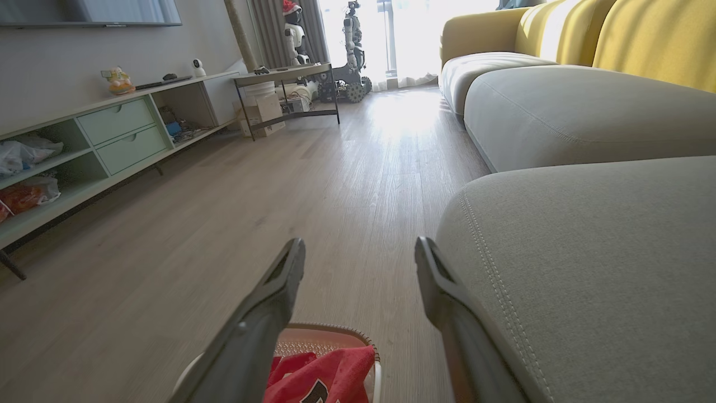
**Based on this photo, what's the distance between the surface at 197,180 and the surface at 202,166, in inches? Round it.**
11

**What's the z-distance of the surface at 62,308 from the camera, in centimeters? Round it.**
87

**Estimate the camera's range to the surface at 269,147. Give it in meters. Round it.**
2.10

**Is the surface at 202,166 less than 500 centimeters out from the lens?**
yes

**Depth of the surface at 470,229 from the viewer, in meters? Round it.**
0.40

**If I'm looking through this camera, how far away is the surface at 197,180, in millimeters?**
1704

